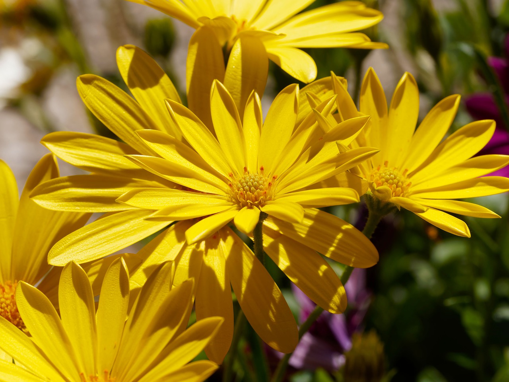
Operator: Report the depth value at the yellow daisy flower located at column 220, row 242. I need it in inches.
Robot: 6.3
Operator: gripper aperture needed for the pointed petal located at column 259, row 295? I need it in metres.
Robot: 0.008
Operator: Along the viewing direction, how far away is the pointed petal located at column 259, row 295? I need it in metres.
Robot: 0.150
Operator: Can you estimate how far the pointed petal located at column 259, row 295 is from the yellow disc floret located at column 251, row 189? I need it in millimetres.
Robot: 23
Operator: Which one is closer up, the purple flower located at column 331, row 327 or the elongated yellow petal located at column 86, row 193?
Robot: elongated yellow petal
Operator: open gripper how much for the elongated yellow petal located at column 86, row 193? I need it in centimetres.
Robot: 0.8
